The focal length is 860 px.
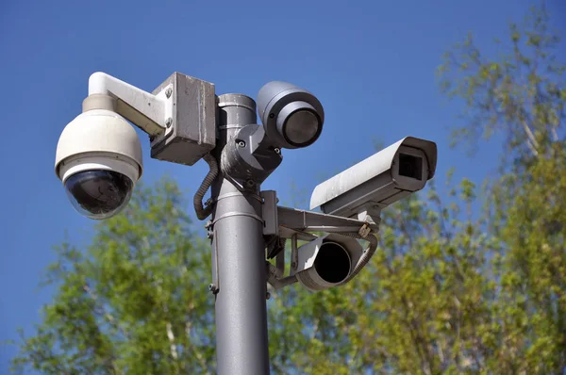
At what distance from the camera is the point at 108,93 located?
9.64ft

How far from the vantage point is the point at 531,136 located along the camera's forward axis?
1489cm

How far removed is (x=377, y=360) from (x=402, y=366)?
0.71 meters

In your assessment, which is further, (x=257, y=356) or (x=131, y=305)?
(x=131, y=305)

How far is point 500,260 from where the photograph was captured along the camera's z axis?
1206 cm

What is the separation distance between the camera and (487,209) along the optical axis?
1449 centimetres

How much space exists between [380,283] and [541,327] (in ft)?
7.28

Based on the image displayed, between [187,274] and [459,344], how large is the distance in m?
5.75

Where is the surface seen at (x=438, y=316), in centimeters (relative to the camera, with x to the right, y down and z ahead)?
(190, 158, 1049)

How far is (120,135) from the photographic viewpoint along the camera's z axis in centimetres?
274

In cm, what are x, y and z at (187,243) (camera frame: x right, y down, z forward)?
(-172, 101, 1537)

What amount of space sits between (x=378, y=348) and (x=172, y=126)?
27.9 feet

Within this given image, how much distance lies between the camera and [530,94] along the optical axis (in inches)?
595

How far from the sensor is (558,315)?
1185 centimetres

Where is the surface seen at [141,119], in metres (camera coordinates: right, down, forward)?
(-0.50, -0.24, 3.02)

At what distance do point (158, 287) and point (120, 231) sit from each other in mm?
1569

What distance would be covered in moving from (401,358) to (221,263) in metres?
8.14

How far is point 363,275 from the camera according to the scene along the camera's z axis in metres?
12.0

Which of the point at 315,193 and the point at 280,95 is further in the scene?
the point at 315,193

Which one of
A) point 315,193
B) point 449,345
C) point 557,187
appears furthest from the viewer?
point 557,187

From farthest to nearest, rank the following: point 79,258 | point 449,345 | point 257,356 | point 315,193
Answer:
point 79,258, point 449,345, point 315,193, point 257,356

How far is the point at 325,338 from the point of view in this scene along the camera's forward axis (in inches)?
597

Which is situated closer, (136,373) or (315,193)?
(315,193)
